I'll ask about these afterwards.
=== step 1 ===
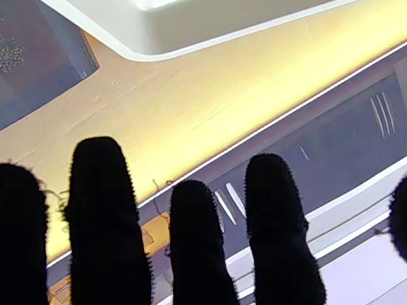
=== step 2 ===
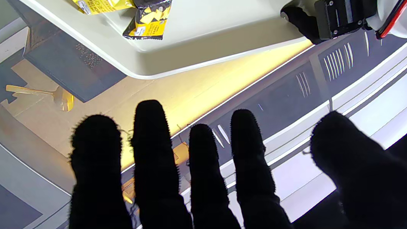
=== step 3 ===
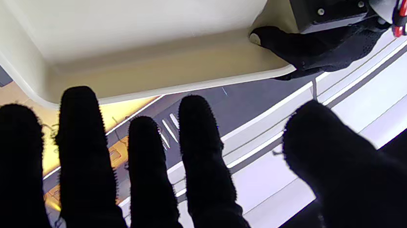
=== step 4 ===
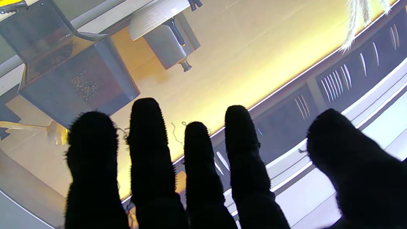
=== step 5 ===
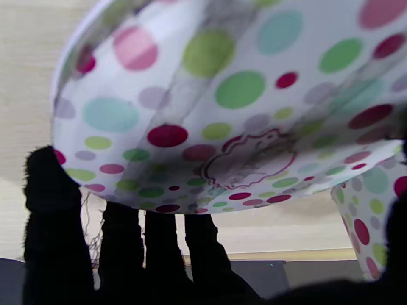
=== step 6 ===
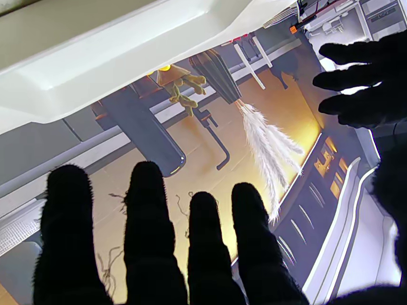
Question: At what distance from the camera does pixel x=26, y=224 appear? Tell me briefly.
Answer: The camera is separated from pixel x=26, y=224 by 41.2 cm.

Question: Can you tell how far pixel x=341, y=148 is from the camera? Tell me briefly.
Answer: Measured from the camera, pixel x=341, y=148 is 108.6 cm away.

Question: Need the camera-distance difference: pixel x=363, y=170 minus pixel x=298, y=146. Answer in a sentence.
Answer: Taking pixel x=298, y=146 as the reference, pixel x=363, y=170 is farther away by 22.9 cm.

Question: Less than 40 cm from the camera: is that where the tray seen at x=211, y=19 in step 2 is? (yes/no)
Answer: Yes

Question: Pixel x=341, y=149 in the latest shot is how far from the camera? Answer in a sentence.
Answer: Along the camera's viewing axis, pixel x=341, y=149 in the latest shot is 108.9 cm out.

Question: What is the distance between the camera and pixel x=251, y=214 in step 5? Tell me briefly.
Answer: The depth of pixel x=251, y=214 in step 5 is 21.9 cm.

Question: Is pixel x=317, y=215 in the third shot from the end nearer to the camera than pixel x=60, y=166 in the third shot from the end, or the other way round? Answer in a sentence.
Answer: Depth-wise, of pixel x=60, y=166 in the third shot from the end and pixel x=317, y=215 in the third shot from the end, the nearer is pixel x=60, y=166 in the third shot from the end.

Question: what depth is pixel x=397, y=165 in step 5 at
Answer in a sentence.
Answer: Along the camera's viewing axis, pixel x=397, y=165 in step 5 is 12.6 cm out.

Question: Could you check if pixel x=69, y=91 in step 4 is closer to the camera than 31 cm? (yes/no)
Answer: No

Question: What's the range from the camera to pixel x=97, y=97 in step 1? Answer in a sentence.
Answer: The estimated depth of pixel x=97, y=97 in step 1 from the camera is 52.3 cm.

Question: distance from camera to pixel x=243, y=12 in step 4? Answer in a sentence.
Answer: Relative to the camera, pixel x=243, y=12 in step 4 sits at a depth of 52.1 cm.

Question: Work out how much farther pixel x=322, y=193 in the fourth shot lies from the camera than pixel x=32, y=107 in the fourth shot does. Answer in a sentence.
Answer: Taking pixel x=32, y=107 in the fourth shot as the reference, pixel x=322, y=193 in the fourth shot is farther away by 23.8 cm.

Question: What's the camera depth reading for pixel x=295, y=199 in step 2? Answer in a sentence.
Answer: Pixel x=295, y=199 in step 2 lies at roughly 68.7 cm from the camera.

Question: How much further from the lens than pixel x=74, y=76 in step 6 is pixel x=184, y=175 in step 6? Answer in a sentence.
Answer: The depth offset of pixel x=184, y=175 in step 6 relative to pixel x=74, y=76 in step 6 is 25.4 cm.

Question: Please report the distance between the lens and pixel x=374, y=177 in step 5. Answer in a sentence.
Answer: By my estimate, pixel x=374, y=177 in step 5 is 13.7 cm from the camera.

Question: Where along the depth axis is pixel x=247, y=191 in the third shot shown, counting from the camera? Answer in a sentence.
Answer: The depth of pixel x=247, y=191 in the third shot shown is 70.9 cm.

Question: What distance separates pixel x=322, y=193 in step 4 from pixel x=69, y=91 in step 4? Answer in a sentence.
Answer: The direct distance between pixel x=322, y=193 in step 4 and pixel x=69, y=91 in step 4 works out to 77.9 cm.

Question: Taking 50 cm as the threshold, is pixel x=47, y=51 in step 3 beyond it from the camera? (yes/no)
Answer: No

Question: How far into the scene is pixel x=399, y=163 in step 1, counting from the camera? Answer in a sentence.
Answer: From the lens, pixel x=399, y=163 in step 1 is about 69.9 cm away.

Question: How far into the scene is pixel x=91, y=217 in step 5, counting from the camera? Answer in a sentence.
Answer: Seen from the camera, pixel x=91, y=217 in step 5 lies at a depth of 20.2 cm.

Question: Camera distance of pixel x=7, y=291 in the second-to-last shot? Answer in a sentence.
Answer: From where the picture was taken, pixel x=7, y=291 in the second-to-last shot is about 39.9 cm away.

